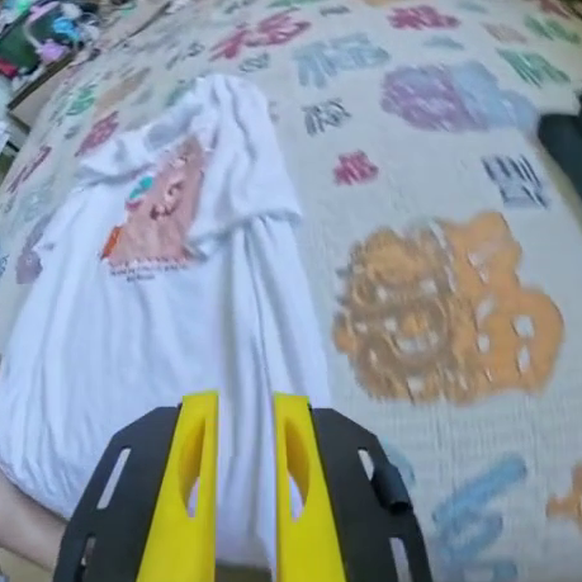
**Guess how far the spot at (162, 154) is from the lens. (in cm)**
Estimated at 50.6 cm.

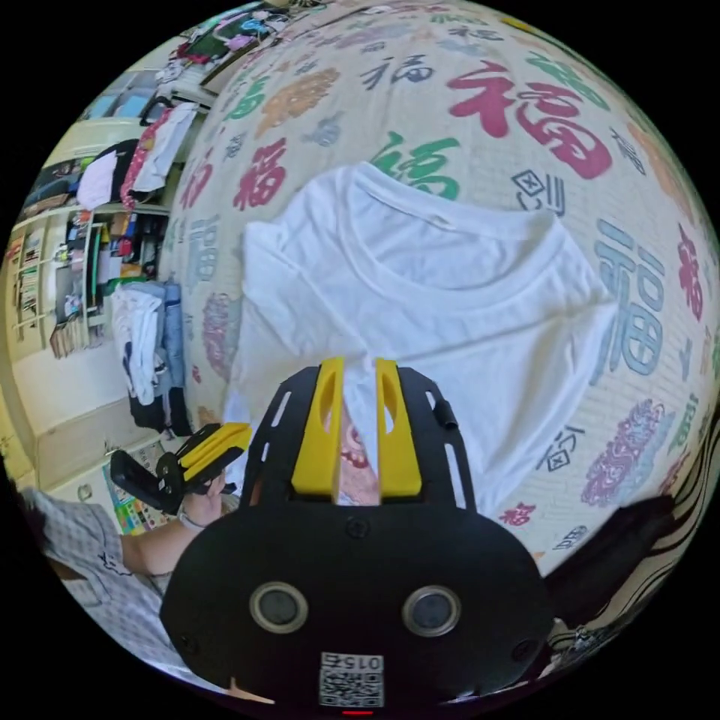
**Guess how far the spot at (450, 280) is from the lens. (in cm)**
Estimated at 16.2 cm.

